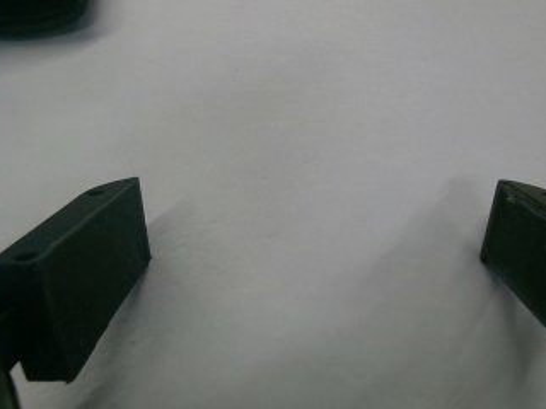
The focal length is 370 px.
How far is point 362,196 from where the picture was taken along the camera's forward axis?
4.20 inches

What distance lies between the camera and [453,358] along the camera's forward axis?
8.8 cm

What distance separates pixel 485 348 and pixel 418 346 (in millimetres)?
17

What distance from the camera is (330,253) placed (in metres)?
0.100

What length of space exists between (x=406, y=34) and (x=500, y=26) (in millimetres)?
36

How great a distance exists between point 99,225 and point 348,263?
0.199ft

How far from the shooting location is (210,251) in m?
0.101

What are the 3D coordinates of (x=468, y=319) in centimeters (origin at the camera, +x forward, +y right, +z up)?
(9.2, 5.0, -2.9)

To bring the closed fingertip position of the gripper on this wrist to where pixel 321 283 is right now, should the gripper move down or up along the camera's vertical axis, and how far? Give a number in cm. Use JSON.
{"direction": "down", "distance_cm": 1.9}

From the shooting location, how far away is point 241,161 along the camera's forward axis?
0.112 m

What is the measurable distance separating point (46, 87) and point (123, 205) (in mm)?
74

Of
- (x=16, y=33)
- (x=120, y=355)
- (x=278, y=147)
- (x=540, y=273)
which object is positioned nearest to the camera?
(x=540, y=273)

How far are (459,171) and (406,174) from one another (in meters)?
0.016

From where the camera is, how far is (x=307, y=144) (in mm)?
114

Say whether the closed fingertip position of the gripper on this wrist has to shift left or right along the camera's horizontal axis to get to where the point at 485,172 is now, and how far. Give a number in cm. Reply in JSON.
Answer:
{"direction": "right", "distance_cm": 4.9}

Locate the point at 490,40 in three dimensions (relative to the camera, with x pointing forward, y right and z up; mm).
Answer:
(131, 80, 60)

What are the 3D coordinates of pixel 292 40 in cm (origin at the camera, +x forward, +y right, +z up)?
(13.2, 0.7, 5.9)

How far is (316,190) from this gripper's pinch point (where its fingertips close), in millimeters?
8

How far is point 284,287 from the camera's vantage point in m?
0.096

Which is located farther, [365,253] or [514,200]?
[365,253]

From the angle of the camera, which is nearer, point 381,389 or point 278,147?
point 381,389

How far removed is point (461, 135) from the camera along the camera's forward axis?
0.376 ft

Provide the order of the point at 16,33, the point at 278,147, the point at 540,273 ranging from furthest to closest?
the point at 16,33 → the point at 278,147 → the point at 540,273

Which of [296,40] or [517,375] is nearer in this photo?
[517,375]

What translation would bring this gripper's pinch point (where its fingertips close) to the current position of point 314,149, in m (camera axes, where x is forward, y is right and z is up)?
(0.003, -0.003, 0.019)

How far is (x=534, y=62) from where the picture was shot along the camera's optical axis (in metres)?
0.127
